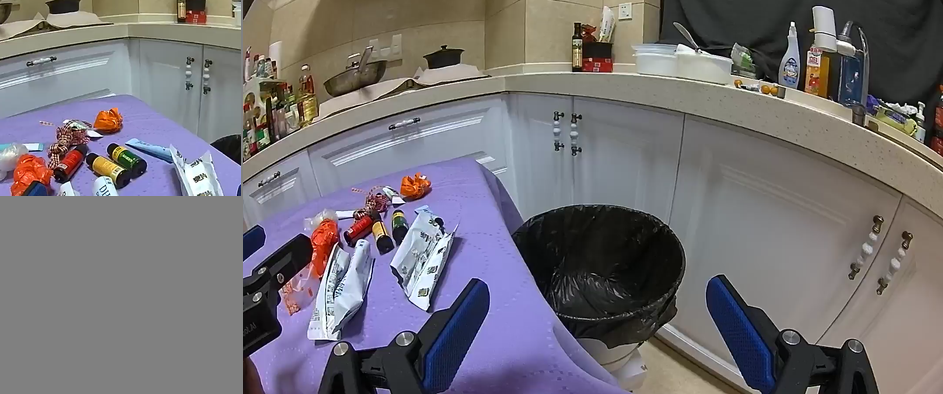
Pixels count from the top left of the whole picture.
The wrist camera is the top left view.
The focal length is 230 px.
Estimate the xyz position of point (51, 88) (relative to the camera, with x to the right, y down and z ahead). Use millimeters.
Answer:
(-278, -43, 895)

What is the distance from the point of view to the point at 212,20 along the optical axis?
4.089 ft

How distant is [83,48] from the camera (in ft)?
3.058

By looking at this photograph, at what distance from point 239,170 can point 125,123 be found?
23.2 centimetres

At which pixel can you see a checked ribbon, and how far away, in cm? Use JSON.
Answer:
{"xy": [67, 140], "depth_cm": 36.1}

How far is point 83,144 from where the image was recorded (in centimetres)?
34.8

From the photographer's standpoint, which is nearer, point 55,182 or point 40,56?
point 55,182

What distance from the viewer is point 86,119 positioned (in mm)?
475

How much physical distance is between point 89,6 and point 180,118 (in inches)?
40.58

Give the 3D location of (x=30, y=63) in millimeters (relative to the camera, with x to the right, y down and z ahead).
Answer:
(-335, -133, 802)

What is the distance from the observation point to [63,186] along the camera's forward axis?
9.34 inches

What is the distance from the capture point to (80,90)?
0.975m

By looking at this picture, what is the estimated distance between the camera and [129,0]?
1.163 m

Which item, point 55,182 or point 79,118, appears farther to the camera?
point 79,118

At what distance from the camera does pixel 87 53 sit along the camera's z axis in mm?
950

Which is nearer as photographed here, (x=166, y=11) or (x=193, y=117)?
(x=193, y=117)

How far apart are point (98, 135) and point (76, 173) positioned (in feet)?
0.309

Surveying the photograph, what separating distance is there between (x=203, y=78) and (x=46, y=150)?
57.4 cm
